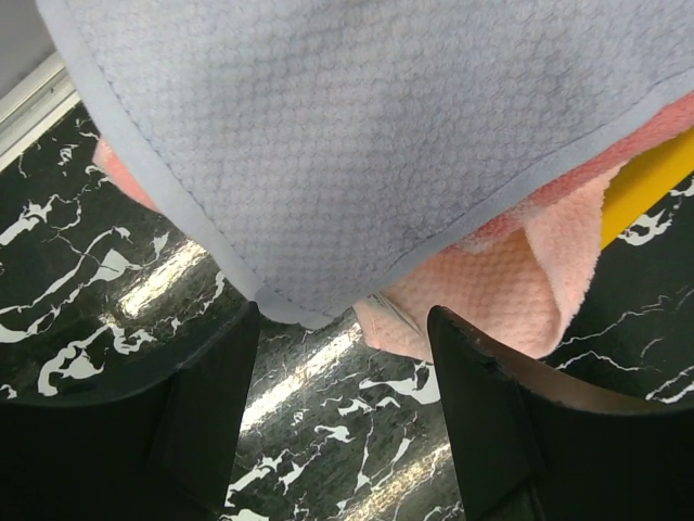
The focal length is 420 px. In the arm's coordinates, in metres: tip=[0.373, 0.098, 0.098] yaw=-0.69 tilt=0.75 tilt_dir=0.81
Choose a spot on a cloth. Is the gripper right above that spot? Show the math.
Cloth: at (326, 141)
Where the gripper would land: (343, 319)
Gap right in the image ≈ -0.007 m
Gap up in the image ≈ 0.058 m
Image right, in the arm's axes = (cos(yaw), sin(yaw)) = (cos(-0.69), sin(-0.69)) = (0.771, -0.637)
Image up, in the arm's axes = (-sin(yaw), cos(yaw)) = (0.637, 0.771)
Move = gap right × image right + gap up × image up = -0.007 × (0.771, -0.637) + 0.058 × (0.637, 0.771) = (0.032, 0.049) m
Target = tip + move = (0.373, 0.098) + (0.032, 0.049) = (0.405, 0.147) m
Length of the move = √(0.032² + 0.049²) = 0.059 m
Lined up (within 0.02 m)? 0.059 ≥ 0.02, so no
